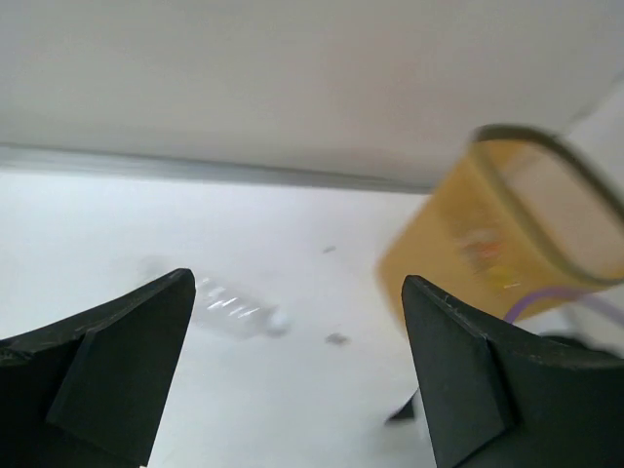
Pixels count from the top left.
In this picture, how far from the camera is the spot at pixel (353, 213), in centimetres? A rough figure will do. Use a full sentence.

The camera sees the spot at pixel (353, 213) at a depth of 75 cm.

In this picture, how far from the camera is the spot at pixel (409, 382), in centimetres? A rough figure will do. Use a full sentence.

The camera sees the spot at pixel (409, 382) at a depth of 59 cm.

In this picture, how far from the camera is the spot at pixel (47, 23), in centimetres? A rough figure will do. Use a full sentence.

The camera sees the spot at pixel (47, 23) at a depth of 47 cm.

In this picture, how far from the camera is the spot at pixel (578, 373), in centimetres? A rough figure will do. Use a full sentence.

The camera sees the spot at pixel (578, 373) at a depth of 5 cm.

In this picture, how far from the camera is the spot at pixel (97, 159), in centimetres? A rough figure will do. Use a full sentence.

The camera sees the spot at pixel (97, 159) at a depth of 62 cm.

In this picture, how far from the camera is the spot at pixel (314, 328), in centimetres? A rough figure will do. Use a full sentence.

The camera sees the spot at pixel (314, 328) at a depth of 58 cm.

What distance is the spot at pixel (154, 232) from the camera at, in centimetres? A rough figure will do. Use a full sentence.

Seen from the camera, the spot at pixel (154, 232) lies at a depth of 58 cm.

